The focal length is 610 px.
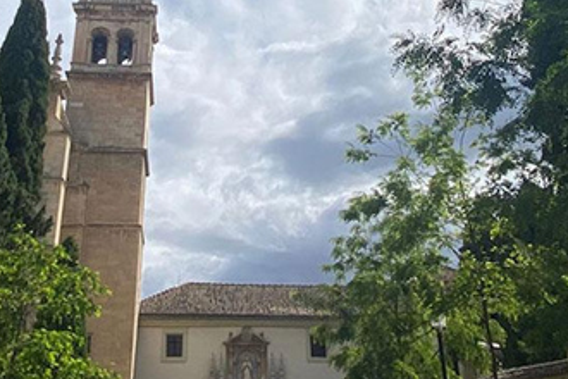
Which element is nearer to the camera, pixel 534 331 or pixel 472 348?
pixel 534 331

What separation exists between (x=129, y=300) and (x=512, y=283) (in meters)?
17.9

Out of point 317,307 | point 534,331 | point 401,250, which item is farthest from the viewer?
point 317,307

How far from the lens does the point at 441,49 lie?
9.77m

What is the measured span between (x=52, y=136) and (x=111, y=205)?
189 inches

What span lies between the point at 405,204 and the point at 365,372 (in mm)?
4660

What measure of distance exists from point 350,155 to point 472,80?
7655 mm

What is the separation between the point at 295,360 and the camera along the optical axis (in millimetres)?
29927

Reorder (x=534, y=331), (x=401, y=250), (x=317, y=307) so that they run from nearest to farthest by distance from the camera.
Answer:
(x=534, y=331) < (x=401, y=250) < (x=317, y=307)

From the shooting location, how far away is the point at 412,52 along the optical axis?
32.5 feet

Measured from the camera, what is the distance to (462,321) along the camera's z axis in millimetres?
14492

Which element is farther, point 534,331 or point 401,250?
point 401,250

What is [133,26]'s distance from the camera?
3281cm

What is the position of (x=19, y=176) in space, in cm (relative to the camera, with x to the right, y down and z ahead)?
(-726, -34, 1606)

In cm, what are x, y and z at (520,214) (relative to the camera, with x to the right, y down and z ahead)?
(271, 30, 743)

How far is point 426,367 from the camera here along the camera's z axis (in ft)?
51.5

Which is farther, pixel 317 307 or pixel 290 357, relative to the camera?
pixel 290 357

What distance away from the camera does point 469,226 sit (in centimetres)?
1410

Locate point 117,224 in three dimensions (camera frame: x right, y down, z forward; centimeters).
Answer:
(-777, 165, 2756)

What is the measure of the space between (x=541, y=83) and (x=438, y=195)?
287 inches

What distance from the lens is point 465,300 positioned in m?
13.3

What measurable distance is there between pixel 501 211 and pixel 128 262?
71.4 ft

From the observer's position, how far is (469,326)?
1451 cm
